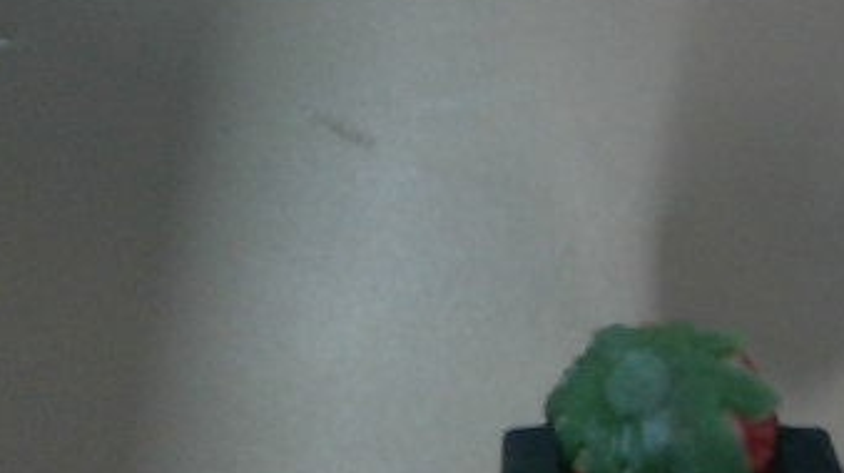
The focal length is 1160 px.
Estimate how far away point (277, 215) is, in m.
0.189
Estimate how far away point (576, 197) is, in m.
0.185
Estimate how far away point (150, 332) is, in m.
0.193
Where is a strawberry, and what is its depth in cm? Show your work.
Pixel: (661, 416)
Edges: (566, 458), (775, 446)
Span in the image = √((775 - 566)² + (458 - 446)²) = 209 px
Physical span ≈ 2.6 cm
Distance = focal length × physical span / span in the image = 1160 × 2.6 / 209 = 14.4 cm
